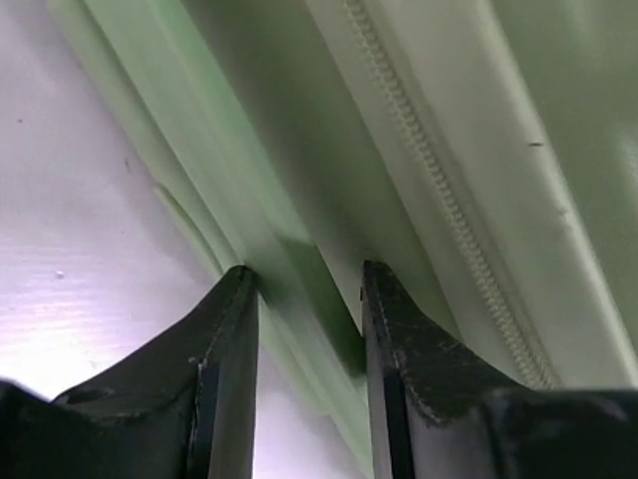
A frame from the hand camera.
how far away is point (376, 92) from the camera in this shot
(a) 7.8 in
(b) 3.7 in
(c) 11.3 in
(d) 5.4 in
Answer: (d) 5.4 in
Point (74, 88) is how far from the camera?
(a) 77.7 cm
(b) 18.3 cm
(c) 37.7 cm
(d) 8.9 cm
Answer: (b) 18.3 cm
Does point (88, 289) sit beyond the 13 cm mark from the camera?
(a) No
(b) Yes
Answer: (b) Yes
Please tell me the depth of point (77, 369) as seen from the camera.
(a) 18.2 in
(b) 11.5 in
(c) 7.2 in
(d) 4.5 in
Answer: (c) 7.2 in
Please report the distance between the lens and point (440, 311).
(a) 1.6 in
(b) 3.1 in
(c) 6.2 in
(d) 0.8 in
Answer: (c) 6.2 in
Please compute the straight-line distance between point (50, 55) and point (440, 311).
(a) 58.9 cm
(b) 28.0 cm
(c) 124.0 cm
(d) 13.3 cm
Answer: (d) 13.3 cm
